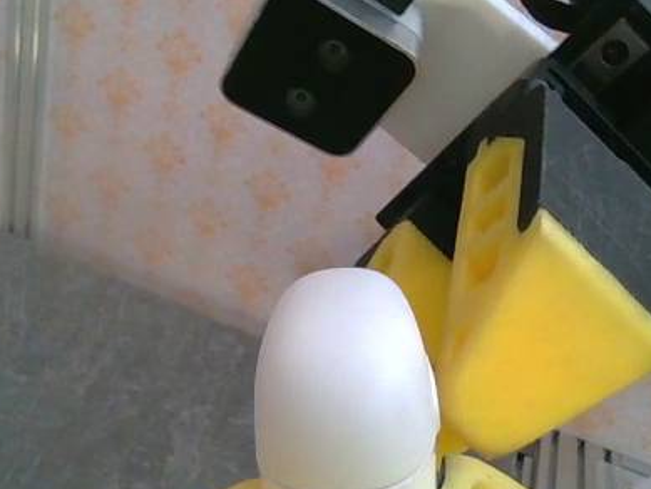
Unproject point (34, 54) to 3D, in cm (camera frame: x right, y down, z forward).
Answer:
(-35.5, -23.1, 81.4)

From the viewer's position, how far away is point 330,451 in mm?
67

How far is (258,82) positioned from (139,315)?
630mm

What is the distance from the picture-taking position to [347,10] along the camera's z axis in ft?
0.509

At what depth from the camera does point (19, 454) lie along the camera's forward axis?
53.2 centimetres

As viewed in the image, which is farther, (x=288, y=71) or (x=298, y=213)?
(x=298, y=213)

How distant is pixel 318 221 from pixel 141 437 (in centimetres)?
31.4

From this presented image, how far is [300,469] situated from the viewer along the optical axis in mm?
68

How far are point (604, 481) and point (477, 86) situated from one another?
0.627 metres

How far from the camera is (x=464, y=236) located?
130 millimetres

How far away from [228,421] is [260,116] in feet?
1.626

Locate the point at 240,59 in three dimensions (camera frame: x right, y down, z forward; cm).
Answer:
(-2.2, -4.7, 17.0)

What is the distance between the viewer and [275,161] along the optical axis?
30.14 inches

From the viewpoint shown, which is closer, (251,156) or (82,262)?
(251,156)

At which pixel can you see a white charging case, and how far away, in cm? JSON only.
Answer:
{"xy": [345, 382], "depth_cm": 6.9}

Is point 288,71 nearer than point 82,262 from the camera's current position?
Yes

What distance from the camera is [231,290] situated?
838mm

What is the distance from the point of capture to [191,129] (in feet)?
2.596
